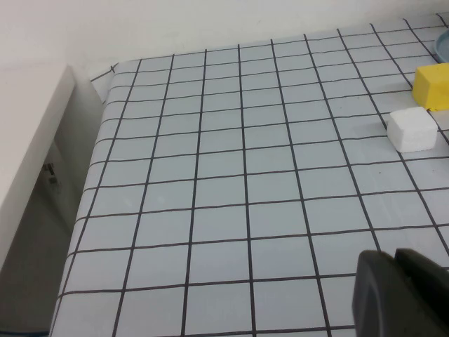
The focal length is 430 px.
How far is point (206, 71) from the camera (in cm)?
57.6
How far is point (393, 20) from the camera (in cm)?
62.4
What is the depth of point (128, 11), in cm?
59.3
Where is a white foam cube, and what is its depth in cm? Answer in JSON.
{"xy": [412, 128], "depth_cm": 38.2}
